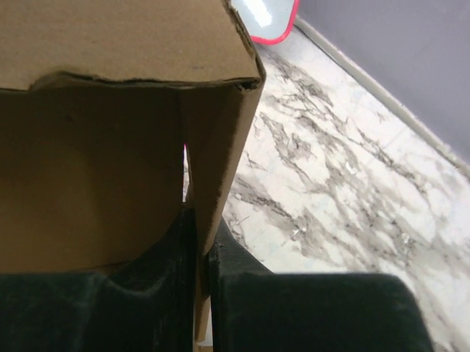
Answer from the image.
Could you tell me how far to the left or right the box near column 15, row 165 is from the fingers? Tell me briefly.
Should be 81 mm left.
The box: how far in front of the fingers, along the direction the hand points? Tell me briefly.
11 mm from the fingertips.
